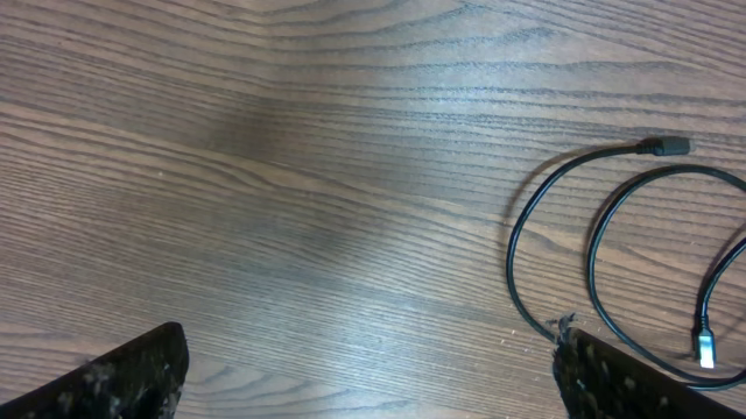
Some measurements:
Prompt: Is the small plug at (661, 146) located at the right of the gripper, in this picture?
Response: Yes.

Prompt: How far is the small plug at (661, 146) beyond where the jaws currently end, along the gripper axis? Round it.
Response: 17 centimetres forward.

